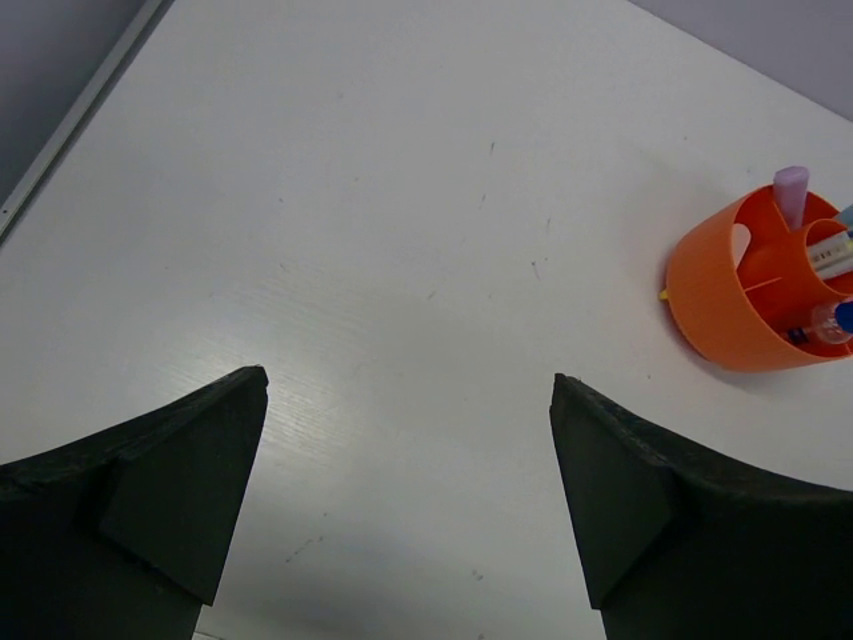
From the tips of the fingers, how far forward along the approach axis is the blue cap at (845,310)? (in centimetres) Approx. 16.6 centimetres
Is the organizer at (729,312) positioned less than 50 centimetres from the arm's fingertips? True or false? True
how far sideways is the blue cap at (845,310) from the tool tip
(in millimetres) Right: 307 millimetres
